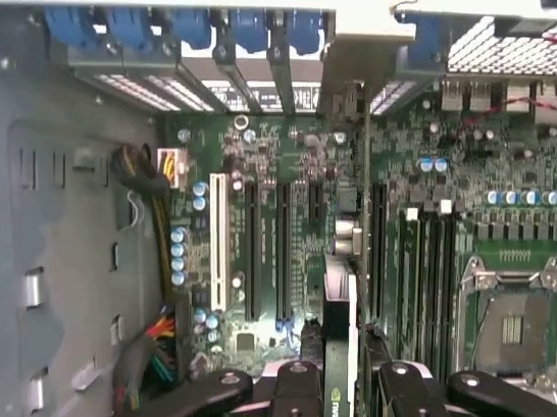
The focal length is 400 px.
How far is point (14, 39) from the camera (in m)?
0.13
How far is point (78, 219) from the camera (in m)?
0.17
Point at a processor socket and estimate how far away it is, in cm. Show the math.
Pixel: (512, 319)
Opposite edges: (507, 375), (511, 270)
Apparent span = √((511 − 507)² + (375 − 270)²) = 105 px
Real span ≈ 7.4 cm
Distance = focal length × real span / apparent span = 400 × 7.4 / 105 = 28.2 cm
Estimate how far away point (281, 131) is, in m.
0.26
